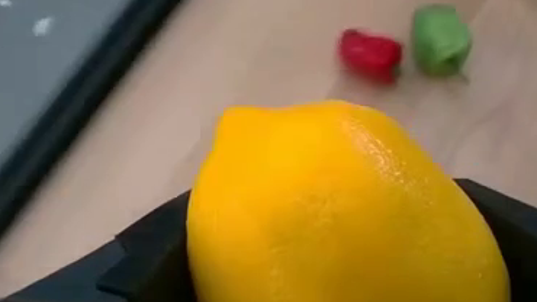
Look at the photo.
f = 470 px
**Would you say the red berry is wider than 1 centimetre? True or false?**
True.

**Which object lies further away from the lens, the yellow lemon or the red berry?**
The red berry.

